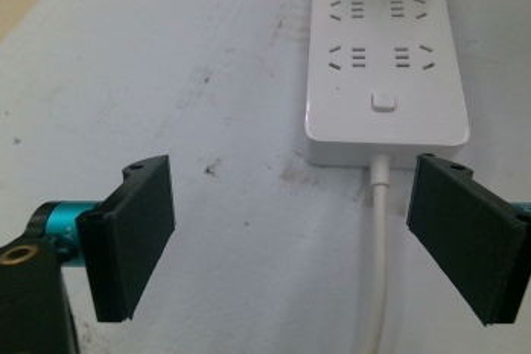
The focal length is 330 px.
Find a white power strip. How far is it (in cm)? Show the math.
Position in the image: (385, 104)
Opposite edges: (308, 79), (458, 79)
Span in pixels = 458 - 308 = 150 px
Physical span ~ 8.5 cm
Distance from the camera = focal length * physical span / span in pixels = 330 * 8.5 / 150 = 18.7 cm
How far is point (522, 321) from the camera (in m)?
0.157
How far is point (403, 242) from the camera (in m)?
0.180
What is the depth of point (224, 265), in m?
0.187
